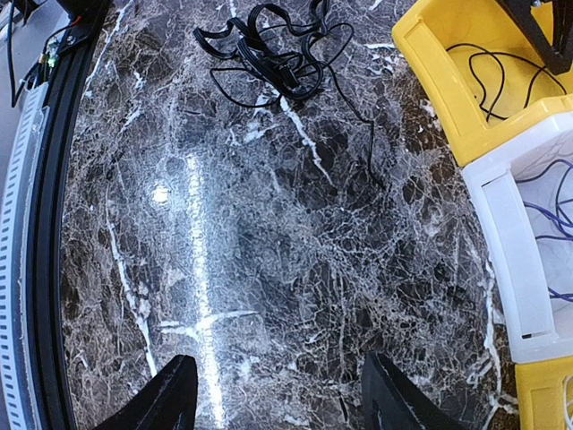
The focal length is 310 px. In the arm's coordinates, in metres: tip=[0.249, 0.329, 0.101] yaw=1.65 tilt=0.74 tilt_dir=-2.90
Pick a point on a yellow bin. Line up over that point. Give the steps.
Yellow bin: pixel (434, 26)
Spot straight below the gripper: (301, 340)
Error right in the picture: about 0.111 m
Error up in the picture: about 0.208 m
Picture right, in the arm's axes = (cos(yaw), sin(yaw)) = (cos(1.65), sin(1.65)) = (-0.079, 0.997)
Picture up, in the arm's axes = (-sin(yaw), cos(yaw)) = (-0.997, -0.079)
Move = error right * picture right + error up * picture up = 0.111 * (-0.079, 0.997) + 0.208 * (-0.997, -0.079) = (-0.216, 0.094) m
New position = tip + move = (0.249, 0.329) + (-0.216, 0.094) = (0.033, 0.423) m
Length of the move = sqrt((-0.216)^2 + 0.094^2) = 0.236 m
Already lined up (within 0.02 m)? 0.236 >= 0.02, so no
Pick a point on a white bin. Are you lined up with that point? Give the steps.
White bin: pixel (528, 264)
Spot straight below the gripper: (301, 340)
Error right in the picture: about 0.128 m
Error up in the picture: about 0.033 m
Picture right, in the arm's axes = (cos(yaw), sin(yaw)) = (cos(1.65), sin(1.65)) = (-0.079, 0.997)
Picture up, in the arm's axes = (-sin(yaw), cos(yaw)) = (-0.997, -0.079)
Move = error right * picture right + error up * picture up = 0.128 * (-0.079, 0.997) + 0.033 * (-0.997, -0.079) = (-0.043, 0.125) m
New position = tip + move = (0.249, 0.329) + (-0.043, 0.125) = (0.206, 0.454) m
Length of the move = sqrt((-0.043)^2 + 0.125^2) = 0.132 m
Lined up (within 0.02 m)? 0.132 >= 0.02, so no
